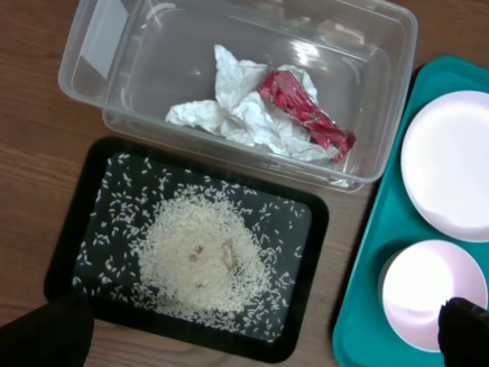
> From the fingertips, how far forward (along the gripper axis) is the black tray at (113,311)?
23.0 cm
> How far must the jaws travel forward to reach the level of the small white bowl at (432,273)?
28.1 cm
> The small white bowl at (432,273), left or right of the fingertips, and how much?
Right: 20.2 cm
> Tell me the sideways offset of the black tray relative to the end effector.
Left: 17.3 cm
